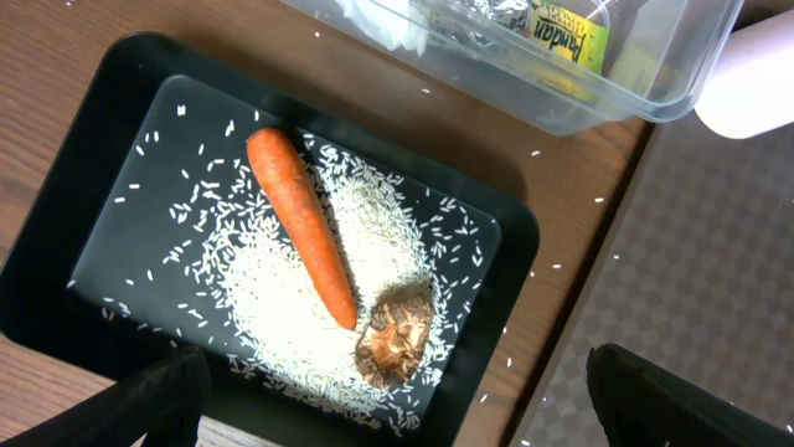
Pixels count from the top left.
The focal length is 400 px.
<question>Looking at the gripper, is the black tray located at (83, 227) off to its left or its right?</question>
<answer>left</answer>
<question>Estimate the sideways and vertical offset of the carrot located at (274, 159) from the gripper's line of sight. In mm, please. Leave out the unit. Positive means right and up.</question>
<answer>(-73, 2)</answer>
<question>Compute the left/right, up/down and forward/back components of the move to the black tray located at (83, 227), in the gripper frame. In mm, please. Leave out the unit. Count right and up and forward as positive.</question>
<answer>(-198, -40, 153)</answer>
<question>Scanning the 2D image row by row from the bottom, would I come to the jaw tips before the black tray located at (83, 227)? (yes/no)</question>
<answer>yes</answer>
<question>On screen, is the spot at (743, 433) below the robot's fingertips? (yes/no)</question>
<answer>yes</answer>
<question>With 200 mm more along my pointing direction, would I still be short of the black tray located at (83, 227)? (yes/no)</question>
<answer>no</answer>
